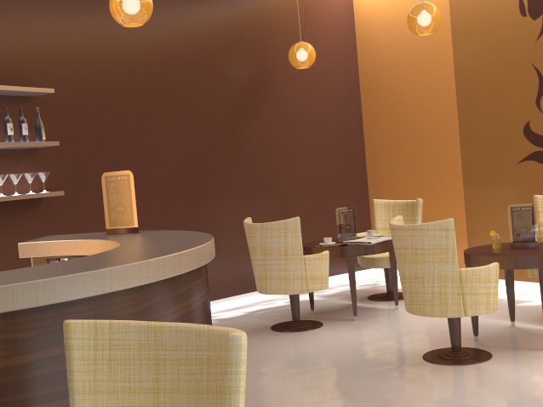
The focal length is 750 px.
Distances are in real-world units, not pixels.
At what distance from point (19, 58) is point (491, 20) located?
4609mm

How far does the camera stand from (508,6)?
7.50 metres

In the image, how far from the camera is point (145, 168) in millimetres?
7438

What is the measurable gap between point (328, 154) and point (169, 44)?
2.45 meters

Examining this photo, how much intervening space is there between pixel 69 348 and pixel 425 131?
677 cm

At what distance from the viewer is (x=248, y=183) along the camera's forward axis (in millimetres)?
8368

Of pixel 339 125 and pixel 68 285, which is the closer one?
pixel 68 285

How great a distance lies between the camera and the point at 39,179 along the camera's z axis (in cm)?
644

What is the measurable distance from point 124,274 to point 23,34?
4009 mm

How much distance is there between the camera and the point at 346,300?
799cm

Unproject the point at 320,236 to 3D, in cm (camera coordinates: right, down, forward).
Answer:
(58, 39, 900)

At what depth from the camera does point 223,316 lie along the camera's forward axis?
25.1 feet

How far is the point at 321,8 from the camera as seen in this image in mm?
9061

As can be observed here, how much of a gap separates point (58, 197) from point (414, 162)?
4.15m

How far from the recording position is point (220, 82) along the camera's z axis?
8.16m

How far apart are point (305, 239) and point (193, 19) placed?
2.83 meters

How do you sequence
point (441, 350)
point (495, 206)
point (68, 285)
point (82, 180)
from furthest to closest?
point (495, 206) > point (82, 180) > point (441, 350) > point (68, 285)

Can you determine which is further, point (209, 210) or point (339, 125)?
point (339, 125)

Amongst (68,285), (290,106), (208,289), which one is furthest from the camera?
(290,106)

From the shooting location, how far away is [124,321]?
241cm

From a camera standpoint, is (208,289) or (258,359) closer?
(208,289)

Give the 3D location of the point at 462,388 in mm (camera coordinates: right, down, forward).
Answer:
(1168, 1133, 4678)

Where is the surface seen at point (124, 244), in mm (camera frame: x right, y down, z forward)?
(-798, 224, 4077)
